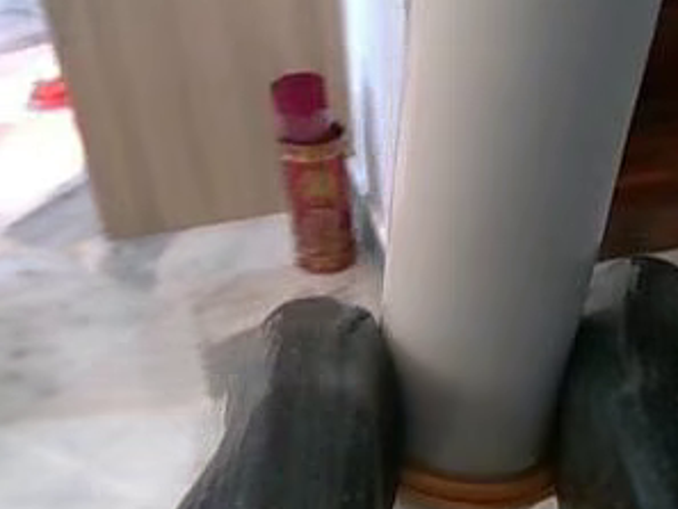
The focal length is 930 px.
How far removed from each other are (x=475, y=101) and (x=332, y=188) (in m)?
1.283

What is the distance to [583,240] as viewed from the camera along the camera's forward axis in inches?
3.32

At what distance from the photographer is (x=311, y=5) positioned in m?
1.395

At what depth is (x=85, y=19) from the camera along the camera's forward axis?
1370 millimetres

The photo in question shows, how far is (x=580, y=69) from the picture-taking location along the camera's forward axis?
0.075 m

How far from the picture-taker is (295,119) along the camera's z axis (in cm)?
131.0

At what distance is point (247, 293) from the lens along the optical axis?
4.637 feet

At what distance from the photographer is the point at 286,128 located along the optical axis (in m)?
1.322

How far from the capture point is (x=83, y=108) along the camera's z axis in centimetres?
145.0

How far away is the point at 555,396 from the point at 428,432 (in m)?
0.013

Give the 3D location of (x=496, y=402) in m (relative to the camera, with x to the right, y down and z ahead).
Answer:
(0.015, 0.014, 0.088)

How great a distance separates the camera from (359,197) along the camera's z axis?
144.2cm

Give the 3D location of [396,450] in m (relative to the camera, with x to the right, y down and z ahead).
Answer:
(0.006, 0.019, 0.088)

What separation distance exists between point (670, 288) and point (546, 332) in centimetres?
1.9

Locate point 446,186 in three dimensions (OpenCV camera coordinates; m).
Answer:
(0.009, -0.006, 0.081)

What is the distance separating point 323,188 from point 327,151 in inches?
2.27
